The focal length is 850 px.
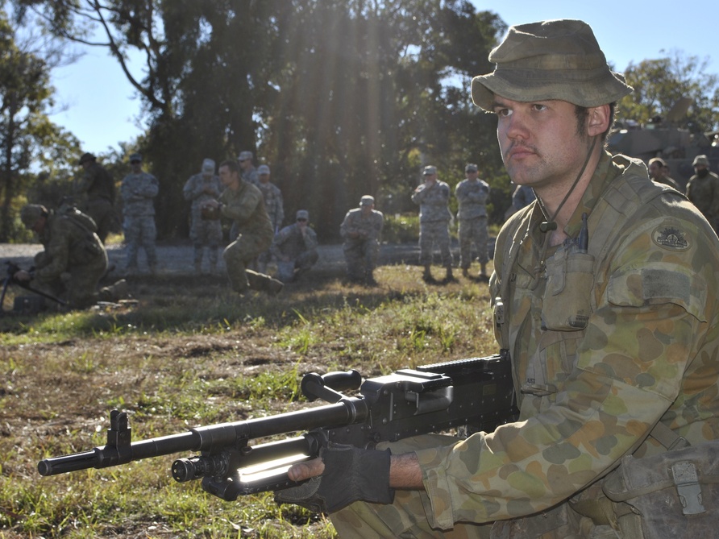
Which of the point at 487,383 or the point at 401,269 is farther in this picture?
the point at 401,269

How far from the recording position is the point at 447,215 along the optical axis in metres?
15.1

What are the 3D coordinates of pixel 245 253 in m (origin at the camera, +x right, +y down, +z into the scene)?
(-1.54, -0.22, 11.52)

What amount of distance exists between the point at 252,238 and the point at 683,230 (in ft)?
31.3

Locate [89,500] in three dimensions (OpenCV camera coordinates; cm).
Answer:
(-130, 111, 410)

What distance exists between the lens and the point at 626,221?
8.18 feet

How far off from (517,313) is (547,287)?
342 mm

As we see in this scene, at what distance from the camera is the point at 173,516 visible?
13.2 feet

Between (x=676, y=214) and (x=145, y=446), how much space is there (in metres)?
1.59

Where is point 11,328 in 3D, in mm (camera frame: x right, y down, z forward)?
(-3982, 674, 9779)

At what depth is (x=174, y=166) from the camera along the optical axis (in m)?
24.6

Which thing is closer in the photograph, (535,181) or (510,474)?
(510,474)

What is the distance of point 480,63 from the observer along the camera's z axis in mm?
31180

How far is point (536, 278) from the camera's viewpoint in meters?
2.90

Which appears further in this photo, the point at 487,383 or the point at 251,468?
the point at 487,383

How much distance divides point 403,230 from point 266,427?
2645 cm

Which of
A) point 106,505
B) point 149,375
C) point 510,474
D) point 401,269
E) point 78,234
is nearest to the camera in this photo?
point 510,474

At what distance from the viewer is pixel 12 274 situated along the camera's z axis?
10796 millimetres

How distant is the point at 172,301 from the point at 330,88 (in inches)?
620

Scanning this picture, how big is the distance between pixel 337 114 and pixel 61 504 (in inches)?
907

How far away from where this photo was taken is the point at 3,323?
1015 centimetres

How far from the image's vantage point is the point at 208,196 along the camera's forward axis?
15.6 meters

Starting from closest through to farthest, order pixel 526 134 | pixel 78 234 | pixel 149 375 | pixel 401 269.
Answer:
pixel 526 134
pixel 149 375
pixel 78 234
pixel 401 269
